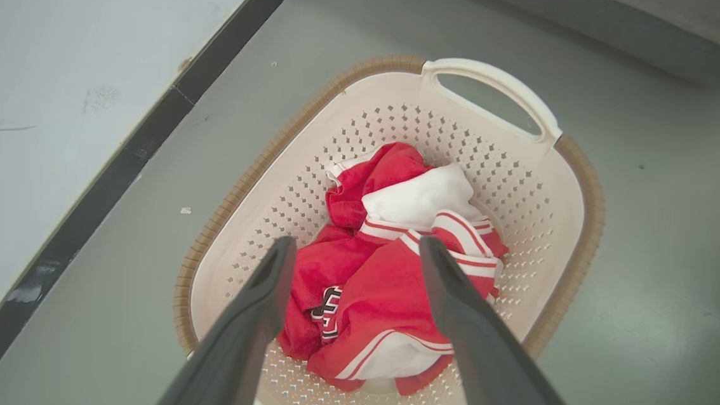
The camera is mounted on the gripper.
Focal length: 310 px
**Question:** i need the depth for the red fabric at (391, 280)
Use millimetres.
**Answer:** Approx. 254 mm

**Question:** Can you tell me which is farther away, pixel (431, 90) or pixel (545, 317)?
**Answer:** Pixel (431, 90)

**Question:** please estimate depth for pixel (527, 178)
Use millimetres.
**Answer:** Approx. 254 mm

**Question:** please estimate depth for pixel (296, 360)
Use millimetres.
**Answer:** Approx. 287 mm

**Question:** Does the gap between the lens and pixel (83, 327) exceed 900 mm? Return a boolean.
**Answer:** False

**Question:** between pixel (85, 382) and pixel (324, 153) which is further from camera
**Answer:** Pixel (85, 382)

